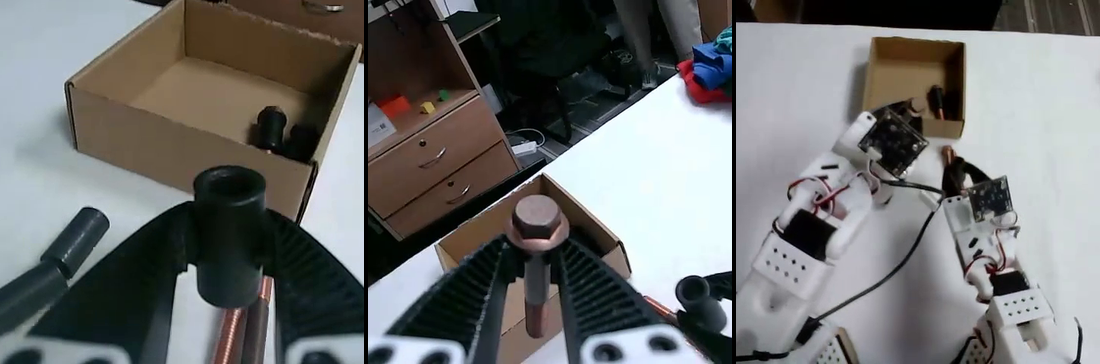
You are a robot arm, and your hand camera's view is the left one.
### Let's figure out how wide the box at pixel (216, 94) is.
154 millimetres

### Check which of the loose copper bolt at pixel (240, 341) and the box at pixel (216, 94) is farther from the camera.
the box

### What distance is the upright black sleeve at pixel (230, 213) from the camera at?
116 millimetres

